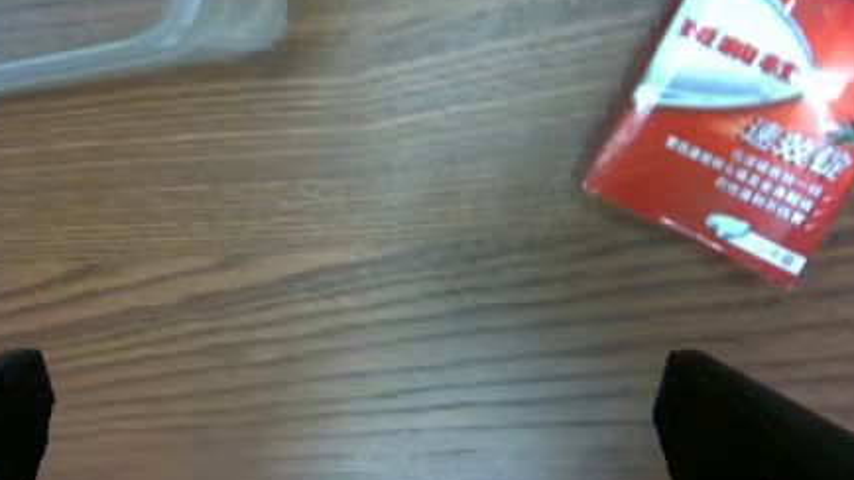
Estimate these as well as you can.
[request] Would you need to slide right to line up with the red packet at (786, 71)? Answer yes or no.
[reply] Yes.
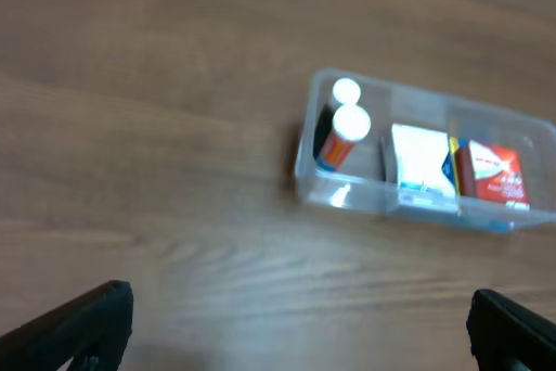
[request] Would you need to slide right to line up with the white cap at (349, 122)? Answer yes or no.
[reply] Yes.
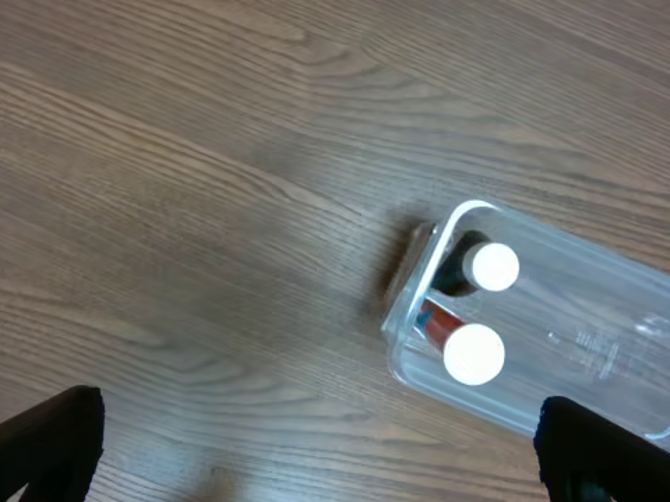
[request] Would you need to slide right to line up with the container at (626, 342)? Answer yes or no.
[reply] Yes.
